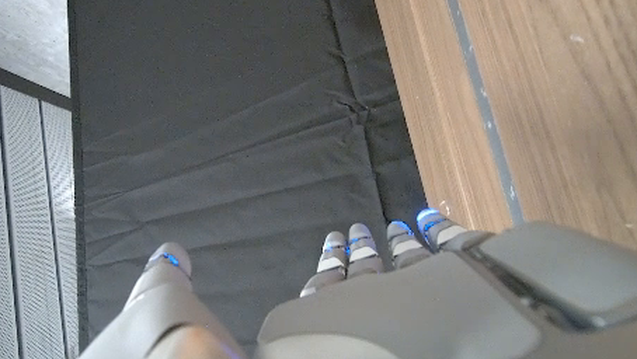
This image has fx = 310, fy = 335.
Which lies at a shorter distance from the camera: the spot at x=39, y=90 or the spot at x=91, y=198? the spot at x=91, y=198
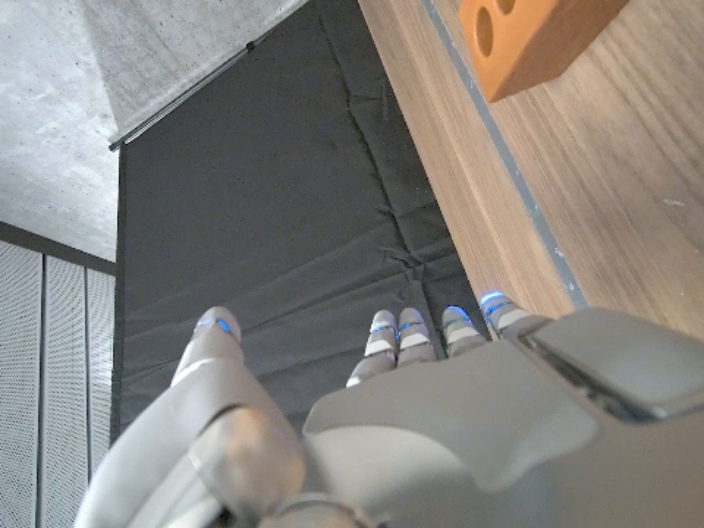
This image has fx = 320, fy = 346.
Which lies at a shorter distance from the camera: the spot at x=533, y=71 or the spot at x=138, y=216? the spot at x=533, y=71
